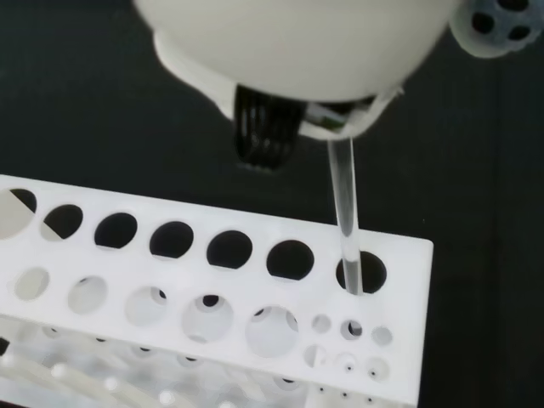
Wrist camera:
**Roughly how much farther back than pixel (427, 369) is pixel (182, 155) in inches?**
Depth difference is 3.7 in.

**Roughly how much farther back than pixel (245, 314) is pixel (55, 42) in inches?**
Depth difference is 9.3 in.

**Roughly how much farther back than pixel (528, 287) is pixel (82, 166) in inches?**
Depth difference is 3.4 in.

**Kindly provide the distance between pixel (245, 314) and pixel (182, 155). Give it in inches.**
Close to 7.4 in.

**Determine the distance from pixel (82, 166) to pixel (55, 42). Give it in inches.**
The distance is about 5.7 in.

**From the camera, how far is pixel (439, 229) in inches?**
That's 12.9 in.

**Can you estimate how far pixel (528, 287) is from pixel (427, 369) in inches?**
approx 3.0 in

